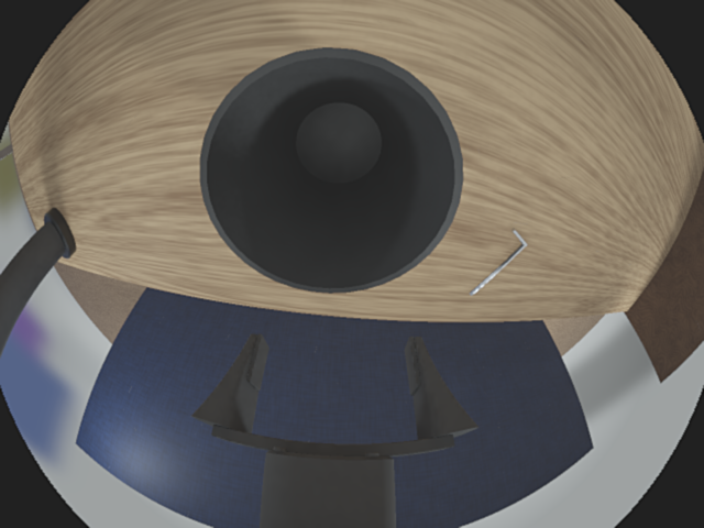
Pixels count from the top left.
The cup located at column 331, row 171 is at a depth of 14.4 cm.
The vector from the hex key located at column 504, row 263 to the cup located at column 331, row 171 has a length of 18.6 cm.
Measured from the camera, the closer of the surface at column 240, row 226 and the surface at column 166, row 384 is the surface at column 240, row 226.
